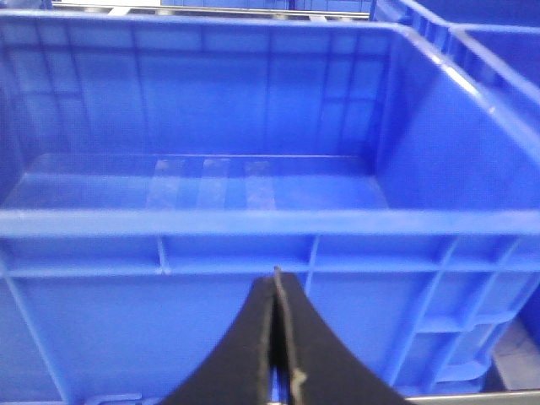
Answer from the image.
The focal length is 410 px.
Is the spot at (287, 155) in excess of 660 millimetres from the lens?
no

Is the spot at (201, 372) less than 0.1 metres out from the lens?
yes

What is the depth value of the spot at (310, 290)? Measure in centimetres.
20.7 centimetres

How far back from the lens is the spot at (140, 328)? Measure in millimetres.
220 millimetres

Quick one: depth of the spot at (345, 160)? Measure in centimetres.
49.6 centimetres

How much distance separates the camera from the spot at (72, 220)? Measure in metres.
0.172 metres

